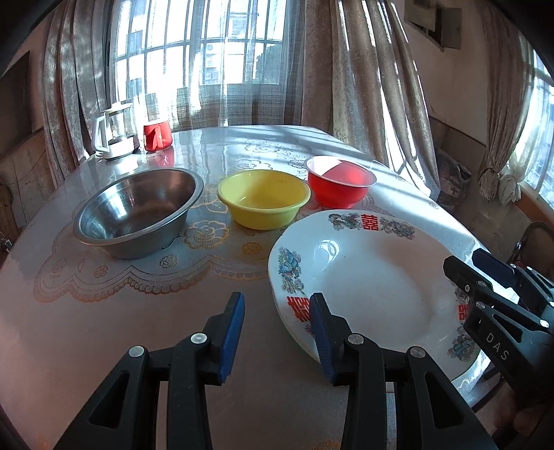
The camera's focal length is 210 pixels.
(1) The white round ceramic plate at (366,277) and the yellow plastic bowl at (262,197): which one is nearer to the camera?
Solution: The white round ceramic plate
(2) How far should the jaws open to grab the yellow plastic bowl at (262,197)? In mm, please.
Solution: Approximately 102 mm
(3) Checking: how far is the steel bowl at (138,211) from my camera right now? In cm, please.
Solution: Approximately 26.1 cm
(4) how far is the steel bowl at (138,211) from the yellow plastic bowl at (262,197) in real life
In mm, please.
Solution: Approximately 188 mm
